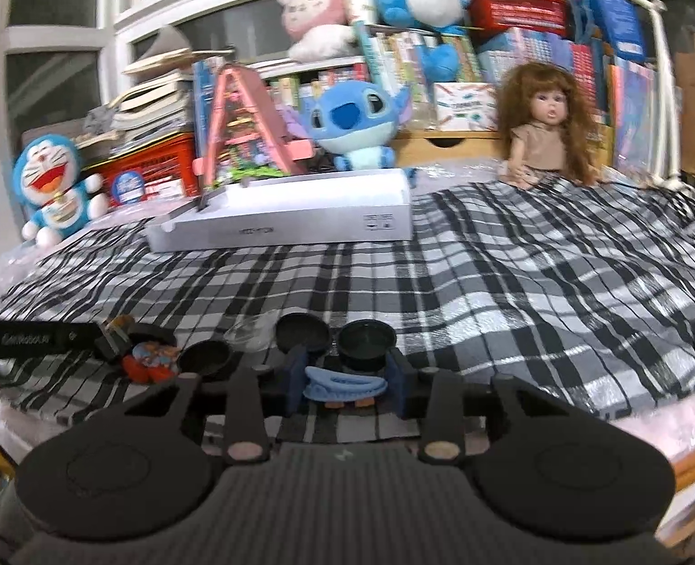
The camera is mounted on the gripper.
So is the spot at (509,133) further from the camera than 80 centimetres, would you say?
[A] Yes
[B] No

B

